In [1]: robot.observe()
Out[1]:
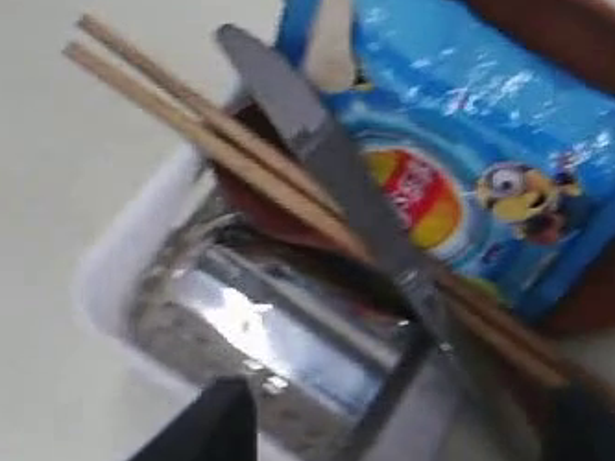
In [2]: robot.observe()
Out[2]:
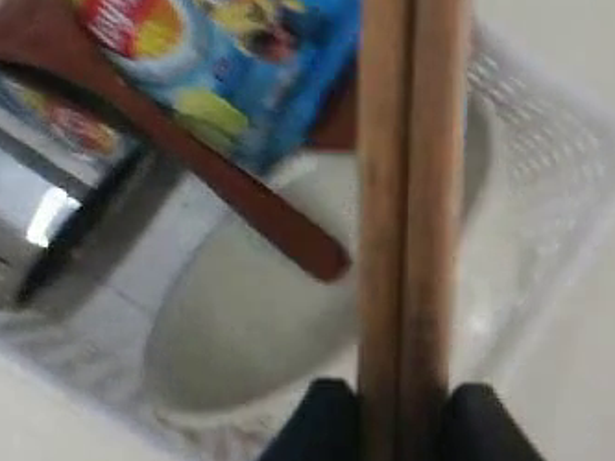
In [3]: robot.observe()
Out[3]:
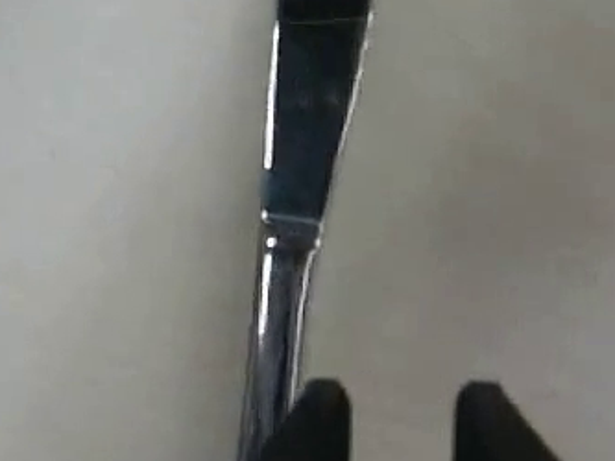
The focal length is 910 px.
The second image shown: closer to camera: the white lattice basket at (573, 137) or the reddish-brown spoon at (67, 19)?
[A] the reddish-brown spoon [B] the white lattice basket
[A]
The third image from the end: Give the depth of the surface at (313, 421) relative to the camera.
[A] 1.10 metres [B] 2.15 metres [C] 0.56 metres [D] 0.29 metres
[D]
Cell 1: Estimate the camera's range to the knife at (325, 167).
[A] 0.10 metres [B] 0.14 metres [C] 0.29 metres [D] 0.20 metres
[C]
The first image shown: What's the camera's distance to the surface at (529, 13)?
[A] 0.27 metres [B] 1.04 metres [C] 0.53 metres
[A]
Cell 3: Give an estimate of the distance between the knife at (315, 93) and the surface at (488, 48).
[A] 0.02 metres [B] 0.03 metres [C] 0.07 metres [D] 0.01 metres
[B]
